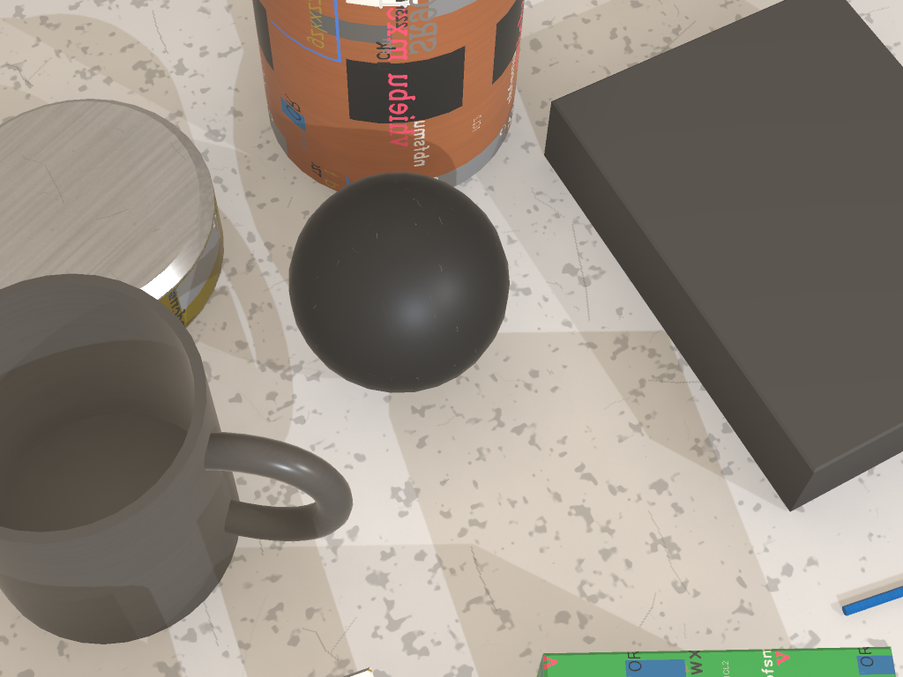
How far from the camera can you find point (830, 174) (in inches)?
18.67

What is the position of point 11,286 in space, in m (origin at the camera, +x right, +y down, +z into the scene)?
(-0.115, -0.014, 0.389)

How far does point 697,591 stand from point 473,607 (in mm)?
67

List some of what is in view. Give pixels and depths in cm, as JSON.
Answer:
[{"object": "can", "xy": [108, 202], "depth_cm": 46.0}, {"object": "mug", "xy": [112, 443], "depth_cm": 45.5}]

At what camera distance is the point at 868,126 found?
0.48 meters

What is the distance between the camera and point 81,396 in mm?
446

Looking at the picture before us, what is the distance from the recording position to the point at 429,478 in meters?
0.46

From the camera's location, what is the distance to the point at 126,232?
17.90 inches

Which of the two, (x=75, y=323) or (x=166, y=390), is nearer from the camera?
(x=75, y=323)

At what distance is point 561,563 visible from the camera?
1.459ft

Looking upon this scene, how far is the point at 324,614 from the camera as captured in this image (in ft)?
1.43

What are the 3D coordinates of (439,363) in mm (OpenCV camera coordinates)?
(-3, 7, 431)

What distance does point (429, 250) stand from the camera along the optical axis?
41.9 cm

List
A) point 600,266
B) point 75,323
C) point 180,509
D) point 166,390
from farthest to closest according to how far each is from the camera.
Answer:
point 600,266
point 166,390
point 75,323
point 180,509

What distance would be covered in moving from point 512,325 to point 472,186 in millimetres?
55

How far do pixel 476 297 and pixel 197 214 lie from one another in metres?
0.10

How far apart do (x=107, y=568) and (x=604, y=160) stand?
20.3cm

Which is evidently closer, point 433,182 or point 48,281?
point 48,281
